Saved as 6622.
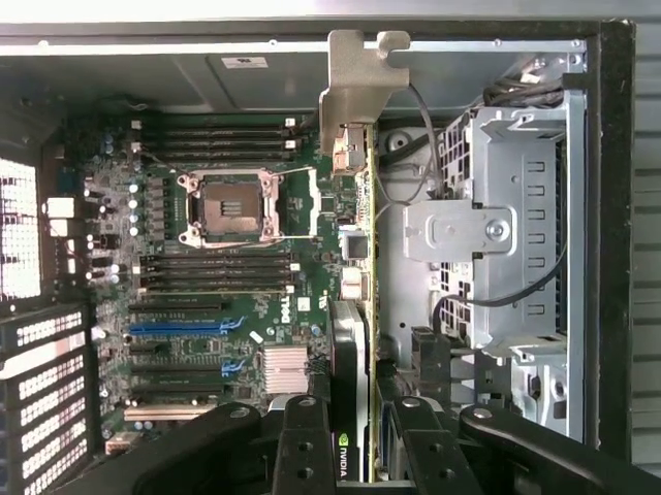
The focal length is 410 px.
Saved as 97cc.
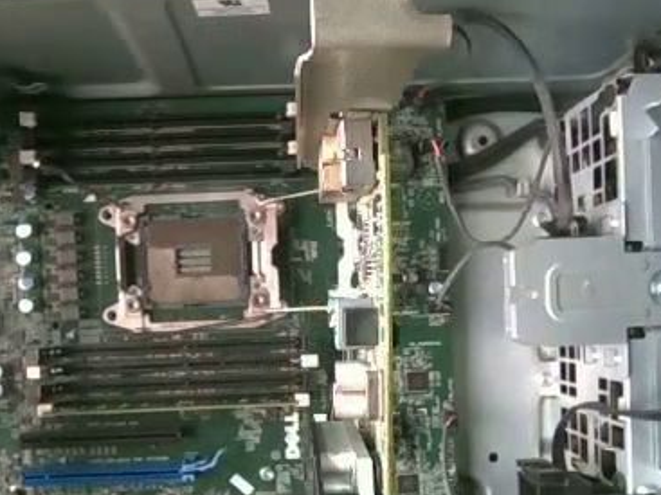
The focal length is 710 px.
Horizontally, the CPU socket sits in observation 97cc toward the left.
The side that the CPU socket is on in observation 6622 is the left.
